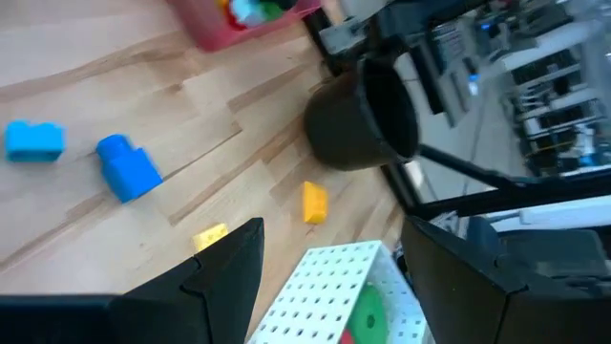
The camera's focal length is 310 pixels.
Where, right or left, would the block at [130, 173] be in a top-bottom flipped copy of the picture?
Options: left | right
left
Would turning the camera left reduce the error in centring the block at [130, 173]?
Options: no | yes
yes
